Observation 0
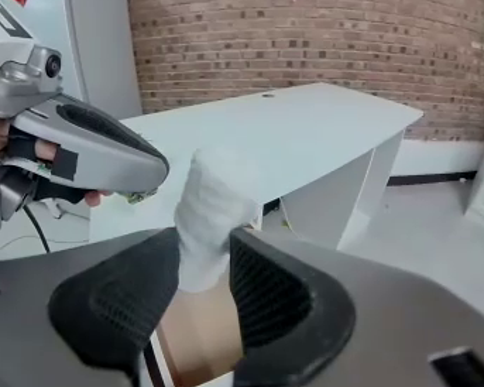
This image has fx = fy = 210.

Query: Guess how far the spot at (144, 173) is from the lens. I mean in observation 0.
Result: ~130 millimetres
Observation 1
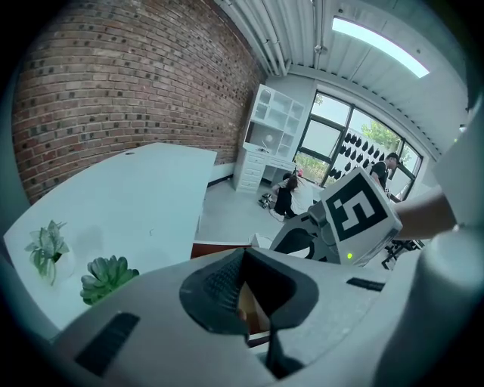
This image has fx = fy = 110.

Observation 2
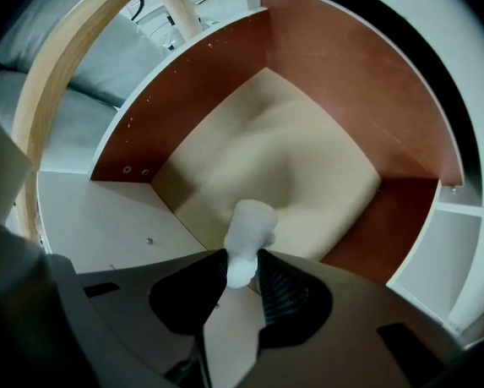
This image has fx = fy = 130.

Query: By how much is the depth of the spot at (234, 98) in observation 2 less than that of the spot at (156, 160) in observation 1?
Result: 368 millimetres
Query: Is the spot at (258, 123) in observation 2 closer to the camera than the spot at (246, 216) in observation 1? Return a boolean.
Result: True
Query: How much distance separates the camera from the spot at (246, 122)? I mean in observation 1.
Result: ~2076 millimetres
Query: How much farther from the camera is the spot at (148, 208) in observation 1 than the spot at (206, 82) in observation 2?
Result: 120 millimetres
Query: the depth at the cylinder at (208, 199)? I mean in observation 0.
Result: ~105 millimetres
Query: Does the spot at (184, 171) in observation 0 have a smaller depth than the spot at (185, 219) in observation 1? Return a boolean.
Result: False
